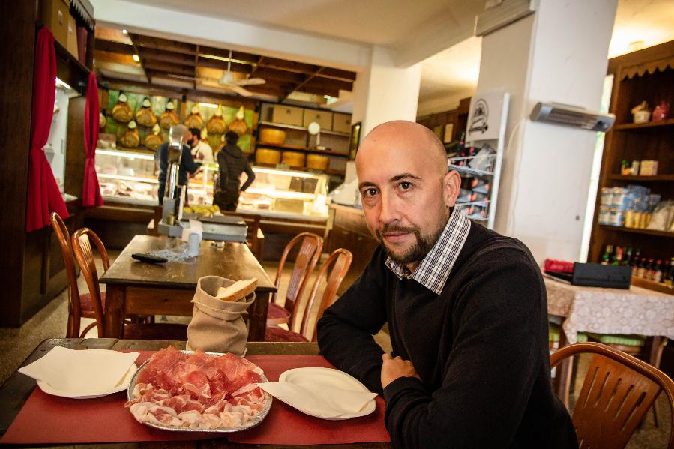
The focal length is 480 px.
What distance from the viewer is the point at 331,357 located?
1.31 m

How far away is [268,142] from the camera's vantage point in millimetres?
9750

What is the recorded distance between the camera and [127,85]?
9.55 meters

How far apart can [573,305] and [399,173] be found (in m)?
1.96

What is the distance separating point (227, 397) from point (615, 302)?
97.4 inches

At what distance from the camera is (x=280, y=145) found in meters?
9.85

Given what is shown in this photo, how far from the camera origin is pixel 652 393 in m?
1.14

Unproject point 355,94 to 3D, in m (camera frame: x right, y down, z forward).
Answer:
(0.27, -1.91, 6.99)

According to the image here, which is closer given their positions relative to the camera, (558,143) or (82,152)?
(558,143)

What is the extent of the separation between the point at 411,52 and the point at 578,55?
276cm

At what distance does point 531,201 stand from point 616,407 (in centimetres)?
259

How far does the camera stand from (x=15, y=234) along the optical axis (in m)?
3.50

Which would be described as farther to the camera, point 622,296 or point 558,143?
point 558,143

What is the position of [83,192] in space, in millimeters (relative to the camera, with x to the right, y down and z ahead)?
(-2729, -347, 5148)

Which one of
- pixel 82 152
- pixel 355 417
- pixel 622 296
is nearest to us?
pixel 355 417

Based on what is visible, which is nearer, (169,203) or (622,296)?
(622,296)

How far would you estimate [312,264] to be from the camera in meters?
2.86

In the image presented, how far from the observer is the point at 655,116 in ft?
14.1

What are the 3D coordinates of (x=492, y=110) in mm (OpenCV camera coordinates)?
(1207, -886, 3719)

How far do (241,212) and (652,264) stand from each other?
16.0 ft

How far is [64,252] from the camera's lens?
7.26 ft

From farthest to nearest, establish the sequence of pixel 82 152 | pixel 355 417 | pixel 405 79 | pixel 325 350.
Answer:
pixel 405 79 → pixel 82 152 → pixel 325 350 → pixel 355 417

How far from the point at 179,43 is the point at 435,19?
3.64 meters
